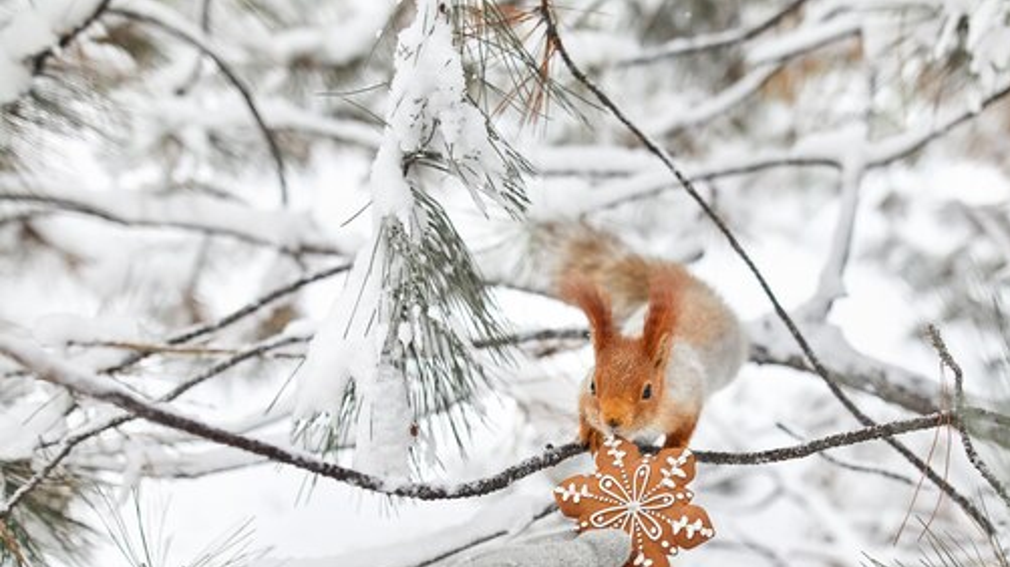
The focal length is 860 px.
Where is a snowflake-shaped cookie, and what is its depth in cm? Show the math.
Location: (638, 505)
Edge pixels: (596, 469), (693, 547)
Size in pixels = sqrt((693 - 596)^2 + (547 - 469)^2) = 124 px
Real size: about 8.0 cm
Distance = focal length * real size / size in pixels = 860 * 8.0 / 124 = 55.5 cm
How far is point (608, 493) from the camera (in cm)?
55.2
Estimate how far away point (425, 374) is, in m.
0.490
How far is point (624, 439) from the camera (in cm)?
58.4
